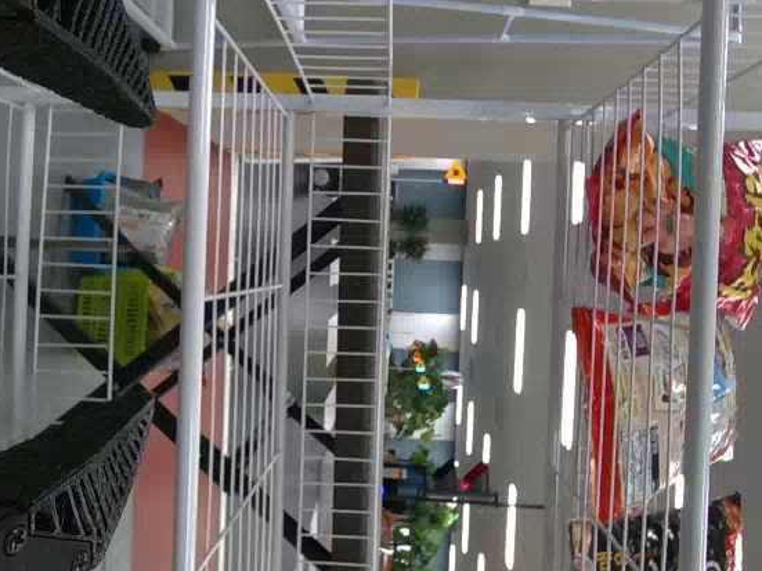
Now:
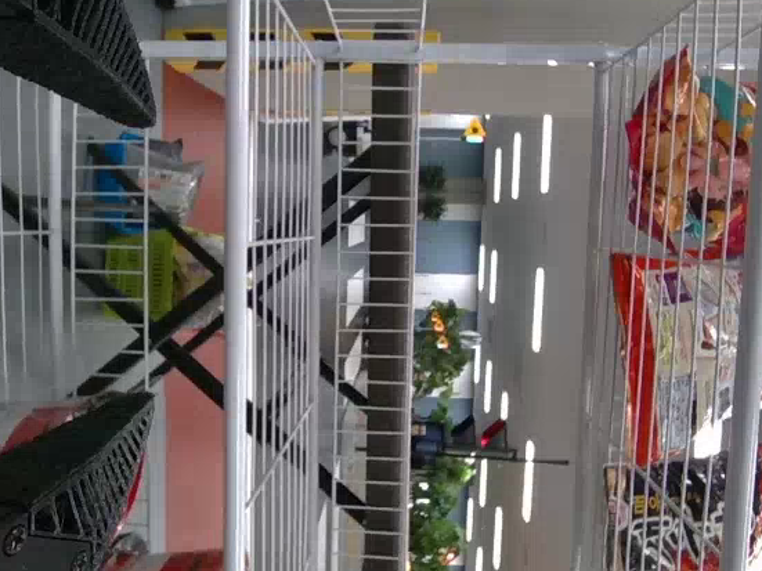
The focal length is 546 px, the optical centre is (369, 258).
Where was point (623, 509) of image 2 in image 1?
[588, 566]
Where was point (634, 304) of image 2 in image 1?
[595, 358]
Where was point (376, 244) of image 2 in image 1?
[345, 292]
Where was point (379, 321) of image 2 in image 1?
[347, 370]
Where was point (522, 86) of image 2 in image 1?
[499, 133]
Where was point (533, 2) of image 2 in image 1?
[510, 53]
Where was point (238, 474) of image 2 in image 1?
[188, 536]
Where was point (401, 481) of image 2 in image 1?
[369, 535]
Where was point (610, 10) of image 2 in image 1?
[582, 63]
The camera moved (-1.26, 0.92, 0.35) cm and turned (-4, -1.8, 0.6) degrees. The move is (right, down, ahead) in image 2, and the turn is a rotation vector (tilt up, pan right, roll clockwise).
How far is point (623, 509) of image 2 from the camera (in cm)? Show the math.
Match in image 1: (588, 566)
Lens distortion: small
With the camera's turn undone = (588, 566) rotated by (4, 1.8, -0.6) degrees = (603, 519)
Shift in x = 603 - 623 = -20 px
Pixels from centre = 603 - 369 = 234 px
Depth = (focal length × move right - pixels from centre × move ahead) / shift = (546 × (-1.26) - 234 × 0.35) / (-20) = (-687.96 - 81.9) / (-20) = -769.86 / (-20) = 38.5 cm
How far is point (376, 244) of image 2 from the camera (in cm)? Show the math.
Match in image 1: (345, 292)
Lens distortion: small
With the camera's turn undone = (345, 292) rotated by (4, 1.8, -0.6) degrees = (362, 254)
Shift in x = 362 - 376 = -14 px
Pixels from centre = 362 - 369 = -7 px
Depth = (focal length × move right - pixels from centre × move ahead) / shift = (546 × (-1.26) - (-7) × 0.35) / (-14) = (-687.96 - (-2.45)) / (-14) = -685.51 / (-14) = 49.0 cm
